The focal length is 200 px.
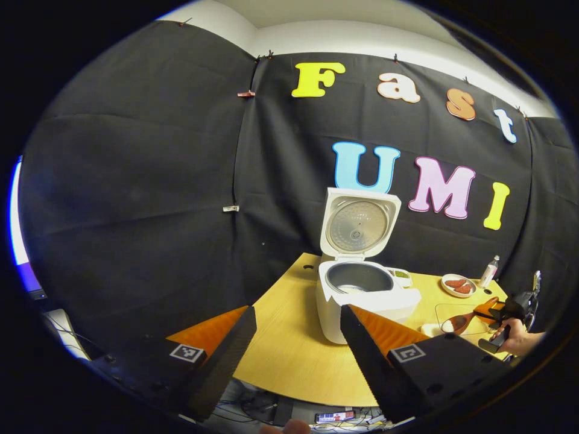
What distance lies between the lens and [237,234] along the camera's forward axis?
3.523ft

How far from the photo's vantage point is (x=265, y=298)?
61.4 cm

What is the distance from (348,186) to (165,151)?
0.833 meters

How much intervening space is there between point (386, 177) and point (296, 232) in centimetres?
58.1

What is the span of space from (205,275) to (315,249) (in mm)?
613

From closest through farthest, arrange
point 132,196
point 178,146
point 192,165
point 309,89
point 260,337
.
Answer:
point 260,337 < point 132,196 < point 178,146 < point 192,165 < point 309,89

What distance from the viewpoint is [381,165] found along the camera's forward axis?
2.690 feet

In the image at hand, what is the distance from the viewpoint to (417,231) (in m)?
0.797

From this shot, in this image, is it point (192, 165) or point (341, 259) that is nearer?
point (341, 259)

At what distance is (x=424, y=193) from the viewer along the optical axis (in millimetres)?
757

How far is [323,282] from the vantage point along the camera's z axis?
1.671ft

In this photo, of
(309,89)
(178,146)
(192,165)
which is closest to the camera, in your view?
(178,146)

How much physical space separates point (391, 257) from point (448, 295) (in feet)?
1.271

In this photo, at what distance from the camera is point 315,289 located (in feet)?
2.258

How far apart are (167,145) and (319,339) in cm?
89.8

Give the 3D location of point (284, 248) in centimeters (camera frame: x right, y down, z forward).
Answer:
(-2.7, 20.2, 109.3)

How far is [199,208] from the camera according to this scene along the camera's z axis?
2.664 ft

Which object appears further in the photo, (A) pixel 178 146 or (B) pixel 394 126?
(B) pixel 394 126

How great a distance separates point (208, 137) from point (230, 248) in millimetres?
676

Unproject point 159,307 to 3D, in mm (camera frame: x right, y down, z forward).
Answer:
(-570, 438, 610)

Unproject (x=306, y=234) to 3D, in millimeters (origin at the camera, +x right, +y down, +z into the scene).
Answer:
(93, 106, 1041)

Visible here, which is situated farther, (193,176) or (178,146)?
(193,176)

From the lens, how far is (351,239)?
60.7cm
